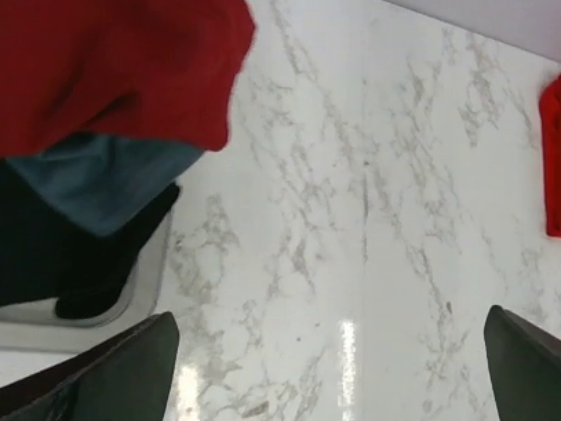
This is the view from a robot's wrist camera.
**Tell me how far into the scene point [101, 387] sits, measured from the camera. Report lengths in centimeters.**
10.2 centimetres

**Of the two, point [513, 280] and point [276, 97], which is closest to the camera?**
point [276, 97]

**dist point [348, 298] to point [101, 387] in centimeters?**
42.2 centimetres

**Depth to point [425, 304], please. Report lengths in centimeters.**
55.0 centimetres

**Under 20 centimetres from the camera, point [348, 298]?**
no

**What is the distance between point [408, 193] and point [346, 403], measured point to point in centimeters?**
22.1 centimetres

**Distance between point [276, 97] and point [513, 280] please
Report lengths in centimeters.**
35.3 centimetres

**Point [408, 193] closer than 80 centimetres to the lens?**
yes

